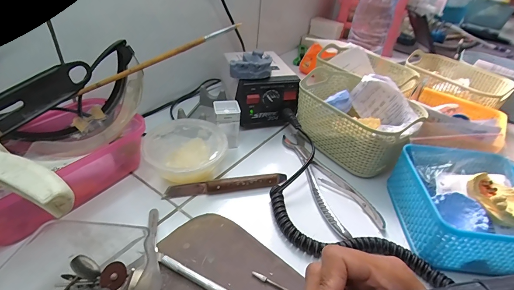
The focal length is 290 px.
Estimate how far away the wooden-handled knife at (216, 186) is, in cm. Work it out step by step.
Edges: (164, 194), (286, 177)
Actual size across the line of sight ≈ 15.1 cm
Size in the image = √((286 − 164)² + (194 − 177)²) = 123 px
Distance from the camera = focal length × actual size ÷ size in the image = 290 × 15.1 ÷ 123 = 35.6 cm
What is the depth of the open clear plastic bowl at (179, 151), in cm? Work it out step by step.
Edges: (141, 147), (228, 147)
Actual size across the line of sight ≈ 11.1 cm
Size in the image = 228 − 141 = 87 px
Distance from the camera = focal length × actual size ÷ size in the image = 290 × 11.1 ÷ 87 = 37.0 cm
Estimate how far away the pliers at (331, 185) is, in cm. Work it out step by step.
Edges: (284, 134), (382, 232)
Actual size across the line of sight ≈ 18.3 cm
Size in the image = √((382 − 284)² + (232 − 134)²) = 139 px
Distance from the camera = focal length × actual size ÷ size in the image = 290 × 18.3 ÷ 139 = 38.2 cm
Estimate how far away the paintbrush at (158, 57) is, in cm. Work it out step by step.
Edges: (76, 93), (241, 23)
Actual size across the line of sight ≈ 20.1 cm
Size in the image = √((241 − 76)² + (93 − 23)²) = 179 px
Distance from the camera = focal length × actual size ÷ size in the image = 290 × 20.1 ÷ 179 = 32.6 cm
